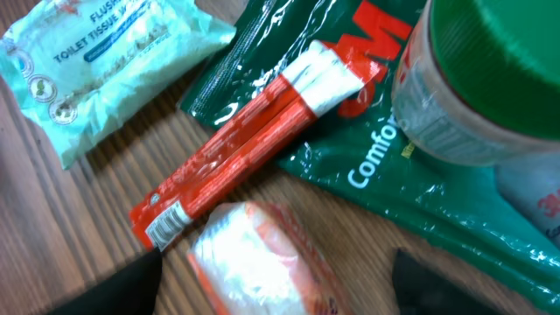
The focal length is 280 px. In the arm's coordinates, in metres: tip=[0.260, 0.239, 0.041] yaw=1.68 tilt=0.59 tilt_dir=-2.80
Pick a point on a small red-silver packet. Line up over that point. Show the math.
Small red-silver packet: pixel (263, 271)
Spot straight below the gripper: (276, 261)
Gap right in the image ≈ 0.000 m
Gap up in the image ≈ 0.001 m
Image right, in the arm's axes = (cos(yaw), sin(yaw)) = (cos(1.68), sin(1.68)) = (-0.109, 0.994)
Image up, in the arm's axes = (-sin(yaw), cos(yaw)) = (-0.994, -0.109)
Move = gap right × image right + gap up × image up = 0.000 × (-0.109, 0.994) + 0.001 × (-0.994, -0.109) = (-0.001, 0.000) m
Target = tip + move = (0.260, 0.239) + (-0.001, 0.000) = (0.259, 0.239) m
Length of the move = √((-0.001)² + 0.000²) = 0.001 m
Lined up before moving (within 0.02 m)? 0.001 < 0.02, so yes
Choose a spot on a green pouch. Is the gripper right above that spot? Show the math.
Green pouch: pixel (354, 156)
Spot straight below the gripper: (276, 261)
Gap right in the image ≈ 0.032 m
Gap up in the image ≈ 0.041 m
Image right, in the arm's axes = (cos(yaw), sin(yaw)) = (cos(1.68), sin(1.68)) = (-0.109, 0.994)
Image up, in the arm's axes = (-sin(yaw), cos(yaw)) = (-0.994, -0.109)
Move = gap right × image right + gap up × image up = 0.032 × (-0.109, 0.994) + 0.041 × (-0.994, -0.109) = (-0.044, 0.027) m
Target = tip + move = (0.260, 0.239) + (-0.044, 0.027) = (0.216, 0.266) m
Length of the move = √((-0.044)² + 0.027²) = 0.052 m
Lined up (within 0.02 m)? 0.052 ≥ 0.02, so no
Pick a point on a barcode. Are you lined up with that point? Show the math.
Barcode: pixel (166, 227)
Spot straight below the gripper: (276, 261)
Gap right in the image ≈ -0.065 m
Gap up in the image ≈ 0.005 m
Image right, in the arm's axes = (cos(yaw), sin(yaw)) = (cos(1.68), sin(1.68)) = (-0.109, 0.994)
Image up, in the arm's axes = (-sin(yaw), cos(yaw)) = (-0.994, -0.109)
Move = gap right × image right + gap up × image up = -0.065 × (-0.109, 0.994) + 0.005 × (-0.994, -0.109) = (0.002, -0.065) m
Target = tip + move = (0.260, 0.239) + (0.002, -0.065) = (0.262, 0.174) m
Length of the move = √(0.002² + (-0.065)²) = 0.065 m
Lined up (within 0.02 m)? 0.065 ≥ 0.02, so no
